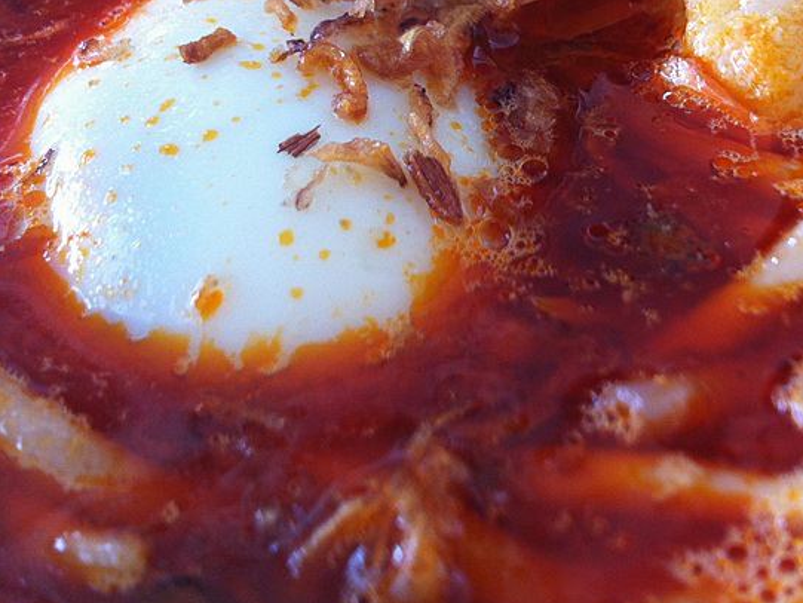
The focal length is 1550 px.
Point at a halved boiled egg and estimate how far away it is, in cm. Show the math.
Pixel: (233, 186)
Edge pixels: (37, 115), (438, 253)
Size in the image = √((438 - 37)² + (253 - 115)²) = 424 px
Real size ≈ 4.8 cm
Distance = focal length · real size / size in the image = 1550 · 4.8 / 424 = 17.5 cm
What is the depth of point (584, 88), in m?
0.197
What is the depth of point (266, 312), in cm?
16.9
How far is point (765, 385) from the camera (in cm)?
16.7
